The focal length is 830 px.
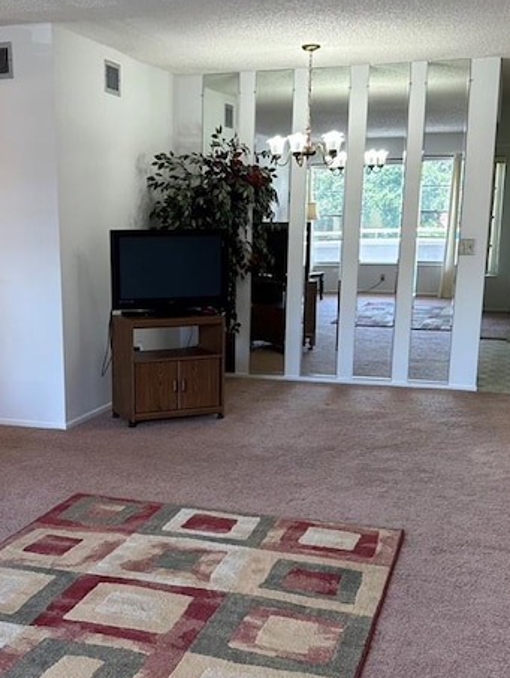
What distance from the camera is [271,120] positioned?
24.3ft

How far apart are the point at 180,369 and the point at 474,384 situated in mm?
2569

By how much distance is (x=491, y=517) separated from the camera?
3.88 m

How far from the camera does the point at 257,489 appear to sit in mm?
4235

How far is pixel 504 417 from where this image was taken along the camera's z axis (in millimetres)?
5865

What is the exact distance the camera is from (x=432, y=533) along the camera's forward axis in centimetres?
366

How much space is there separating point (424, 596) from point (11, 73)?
3.94 m

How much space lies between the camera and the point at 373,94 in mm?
6905

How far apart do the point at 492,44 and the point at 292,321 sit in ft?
8.32

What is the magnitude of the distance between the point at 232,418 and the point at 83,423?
103 centimetres

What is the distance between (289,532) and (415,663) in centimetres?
111

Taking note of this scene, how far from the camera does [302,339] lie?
23.7 ft

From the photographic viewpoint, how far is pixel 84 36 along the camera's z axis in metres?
5.44

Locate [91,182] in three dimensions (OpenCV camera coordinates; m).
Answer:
(-1.11, -1.05, 5.66)

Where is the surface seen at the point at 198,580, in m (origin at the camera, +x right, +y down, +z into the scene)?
(-0.22, 0.92, 3.10)

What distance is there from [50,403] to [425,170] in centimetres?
351

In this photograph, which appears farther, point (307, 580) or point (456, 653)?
point (307, 580)

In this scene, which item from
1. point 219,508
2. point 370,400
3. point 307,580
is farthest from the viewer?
point 370,400

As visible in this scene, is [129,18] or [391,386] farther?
[391,386]

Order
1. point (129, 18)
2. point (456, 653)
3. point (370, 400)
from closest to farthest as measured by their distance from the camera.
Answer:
1. point (456, 653)
2. point (129, 18)
3. point (370, 400)

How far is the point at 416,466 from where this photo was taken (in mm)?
4687

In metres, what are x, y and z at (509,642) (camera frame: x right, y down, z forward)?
(0.82, 0.99, 2.73)
